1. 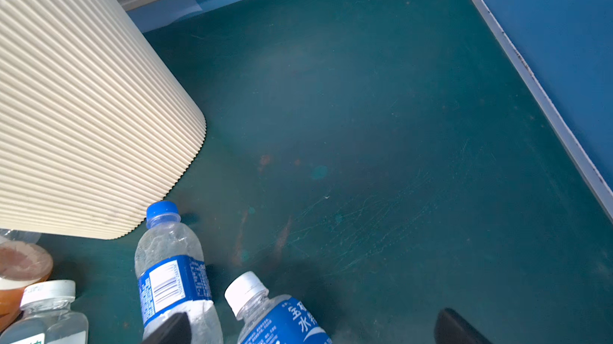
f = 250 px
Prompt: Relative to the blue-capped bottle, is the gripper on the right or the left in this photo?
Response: right

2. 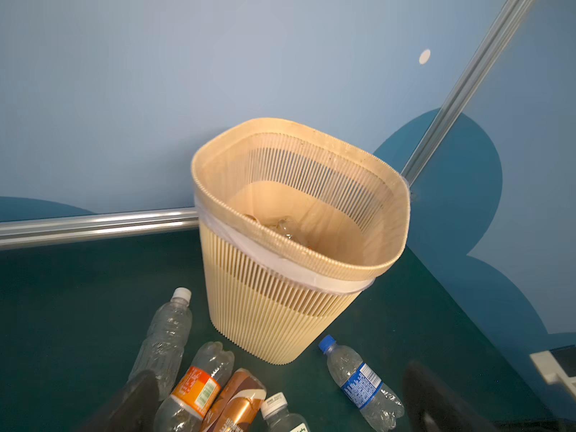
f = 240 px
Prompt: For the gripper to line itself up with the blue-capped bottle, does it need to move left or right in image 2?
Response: right

